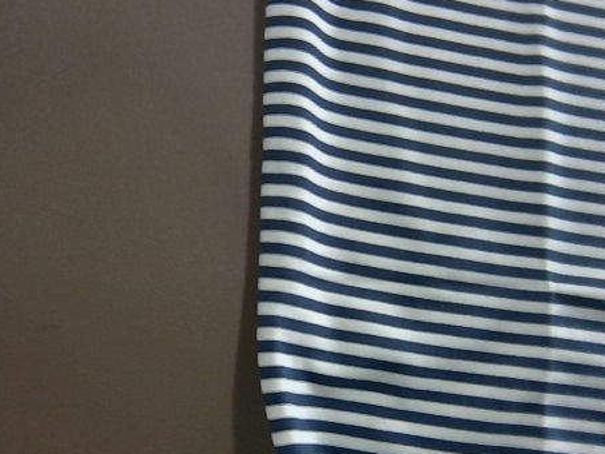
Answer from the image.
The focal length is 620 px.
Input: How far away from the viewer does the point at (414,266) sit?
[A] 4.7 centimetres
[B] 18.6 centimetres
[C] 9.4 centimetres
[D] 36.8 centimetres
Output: [B] 18.6 centimetres
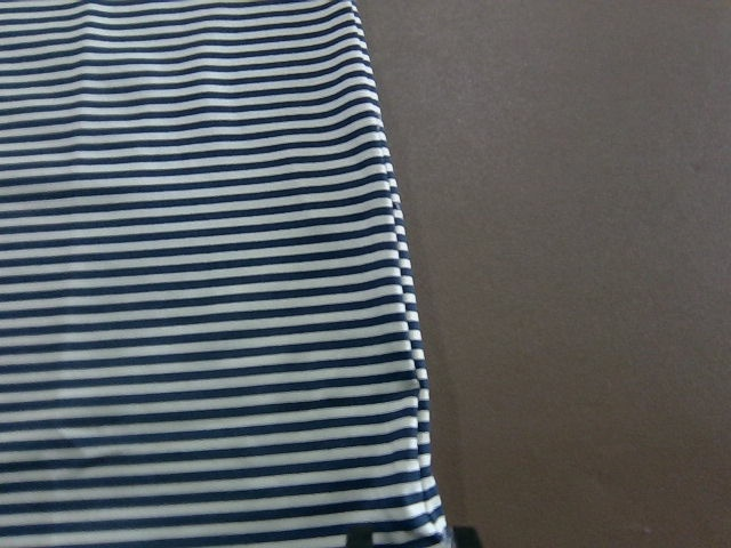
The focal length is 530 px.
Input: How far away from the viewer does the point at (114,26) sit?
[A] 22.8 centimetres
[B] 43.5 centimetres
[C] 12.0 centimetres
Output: [A] 22.8 centimetres
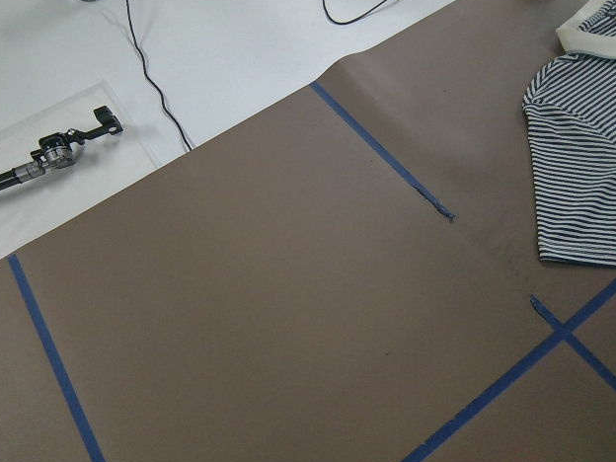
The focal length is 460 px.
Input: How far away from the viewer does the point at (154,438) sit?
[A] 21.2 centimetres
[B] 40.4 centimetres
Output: [B] 40.4 centimetres
